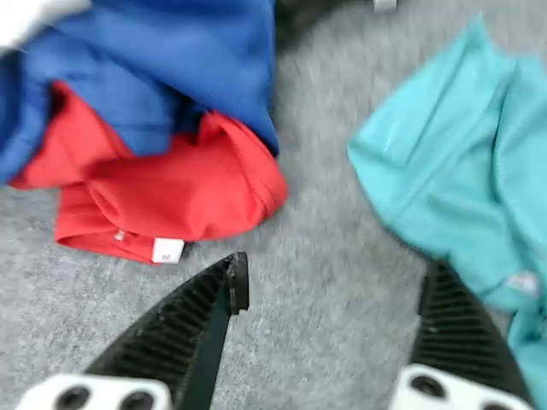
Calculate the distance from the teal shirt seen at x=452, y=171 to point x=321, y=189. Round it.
Best guess: 0.08 m.
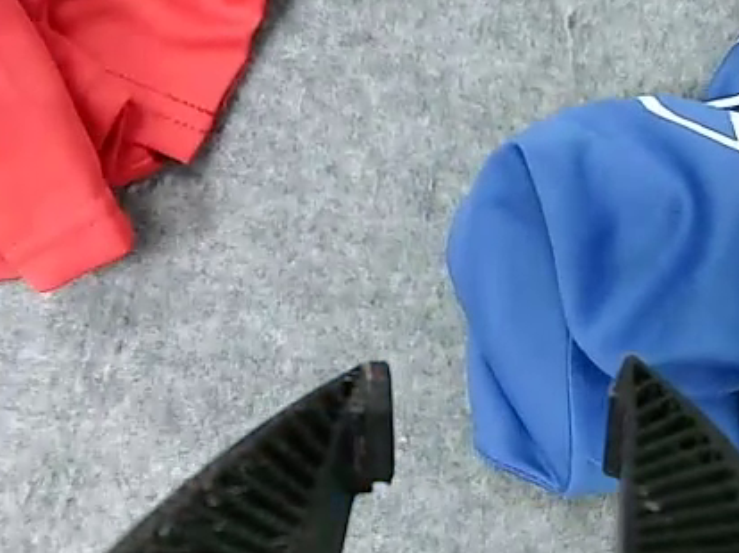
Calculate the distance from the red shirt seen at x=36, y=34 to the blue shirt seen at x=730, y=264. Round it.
Best guess: 0.20 m.
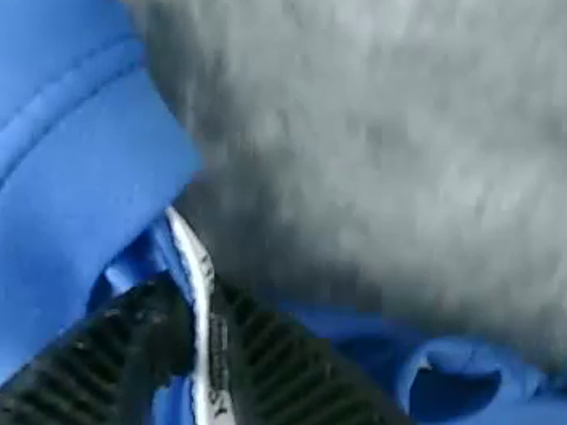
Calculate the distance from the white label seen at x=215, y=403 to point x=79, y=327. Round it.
Best guess: 0.03 m.
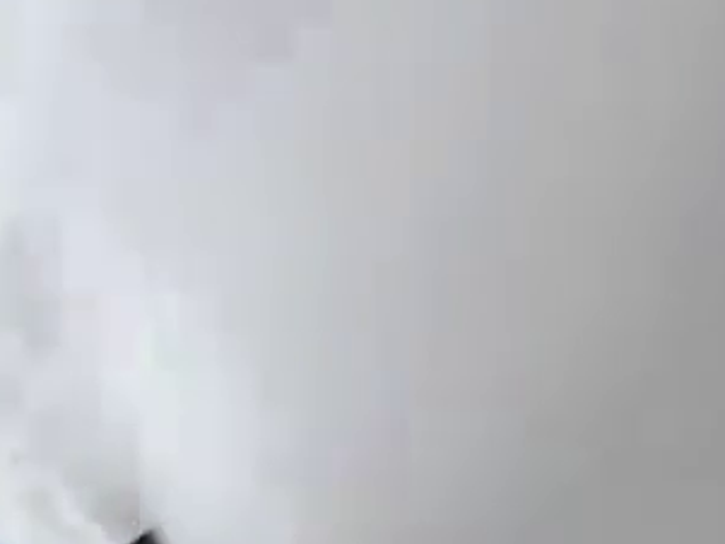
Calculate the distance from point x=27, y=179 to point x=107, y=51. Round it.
Best guess: 0.02 m.
